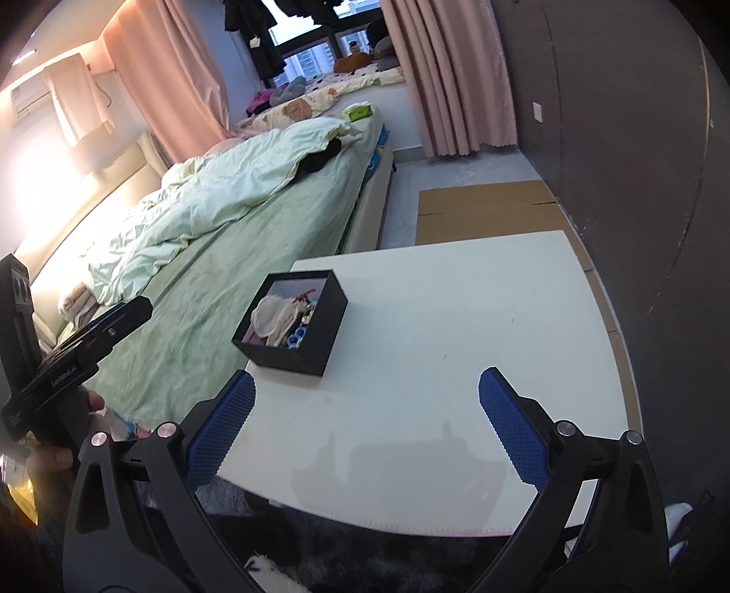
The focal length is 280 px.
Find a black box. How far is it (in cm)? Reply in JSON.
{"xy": [310, 359], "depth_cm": 29.1}
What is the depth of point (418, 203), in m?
1.354
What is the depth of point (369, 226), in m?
0.972
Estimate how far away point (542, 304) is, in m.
0.275
